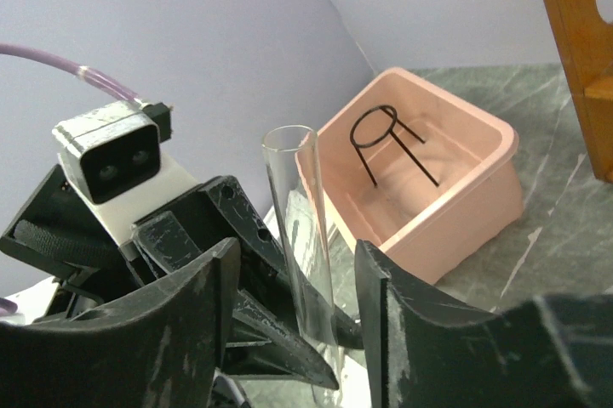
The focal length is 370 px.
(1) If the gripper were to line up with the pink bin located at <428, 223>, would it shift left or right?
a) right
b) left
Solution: a
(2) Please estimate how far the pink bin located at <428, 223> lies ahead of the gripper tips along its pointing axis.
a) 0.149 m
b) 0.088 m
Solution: a
